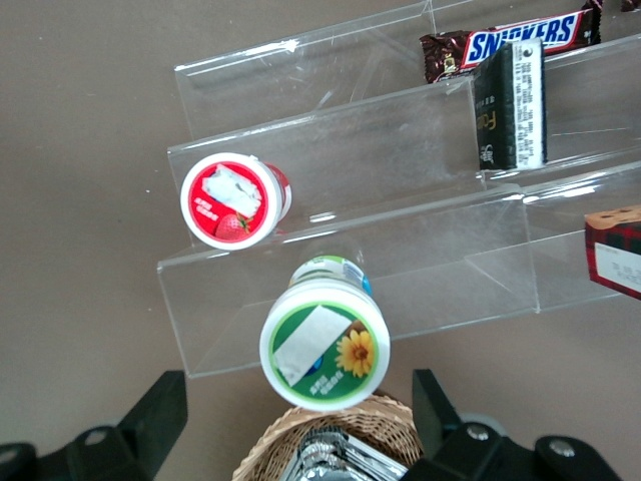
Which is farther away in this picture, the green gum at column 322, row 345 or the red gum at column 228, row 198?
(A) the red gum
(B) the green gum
A
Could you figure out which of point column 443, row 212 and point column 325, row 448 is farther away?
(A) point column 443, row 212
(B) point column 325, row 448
B
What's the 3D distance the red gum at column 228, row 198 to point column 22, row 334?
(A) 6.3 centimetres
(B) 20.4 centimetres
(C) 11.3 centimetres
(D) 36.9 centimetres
D
